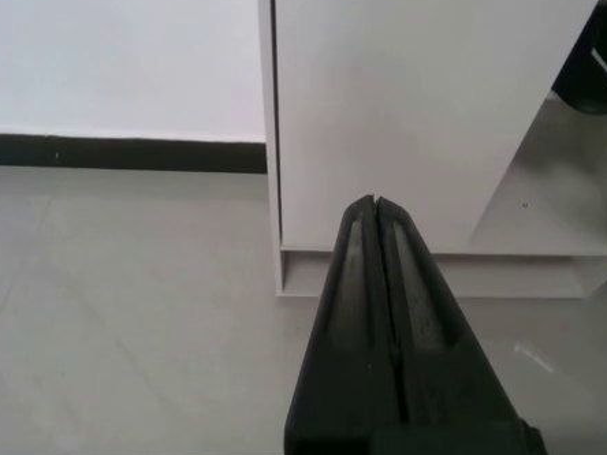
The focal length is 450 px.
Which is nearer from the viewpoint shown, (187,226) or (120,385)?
(120,385)

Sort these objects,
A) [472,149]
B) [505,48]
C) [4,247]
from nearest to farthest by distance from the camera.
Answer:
[505,48], [472,149], [4,247]

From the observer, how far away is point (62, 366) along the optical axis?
1.600ft

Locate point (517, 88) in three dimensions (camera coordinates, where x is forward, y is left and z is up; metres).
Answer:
(0.304, -0.152, 0.099)

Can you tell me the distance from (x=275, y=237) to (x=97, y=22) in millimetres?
302

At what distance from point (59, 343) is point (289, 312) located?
25.1cm

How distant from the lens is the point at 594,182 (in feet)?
1.664

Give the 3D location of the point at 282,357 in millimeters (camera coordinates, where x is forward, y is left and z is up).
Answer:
(500, 23, -145)

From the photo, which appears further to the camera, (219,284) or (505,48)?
(219,284)

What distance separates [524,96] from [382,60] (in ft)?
0.363

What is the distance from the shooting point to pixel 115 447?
443mm

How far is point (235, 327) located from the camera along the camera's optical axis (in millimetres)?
518

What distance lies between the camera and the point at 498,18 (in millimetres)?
266

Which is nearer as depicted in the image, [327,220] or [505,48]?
[505,48]

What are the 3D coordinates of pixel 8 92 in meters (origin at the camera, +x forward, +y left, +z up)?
(0.554, 0.348, 0.161)

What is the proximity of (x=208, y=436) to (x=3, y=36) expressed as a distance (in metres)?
0.477

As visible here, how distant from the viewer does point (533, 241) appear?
473 mm

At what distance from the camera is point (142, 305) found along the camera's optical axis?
53.0cm

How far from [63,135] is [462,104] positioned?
509mm

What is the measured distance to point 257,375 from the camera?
0.487 metres

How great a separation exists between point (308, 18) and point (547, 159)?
15.61 inches

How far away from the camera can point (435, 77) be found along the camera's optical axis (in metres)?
0.298

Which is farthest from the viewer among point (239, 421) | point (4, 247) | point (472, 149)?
point (4, 247)
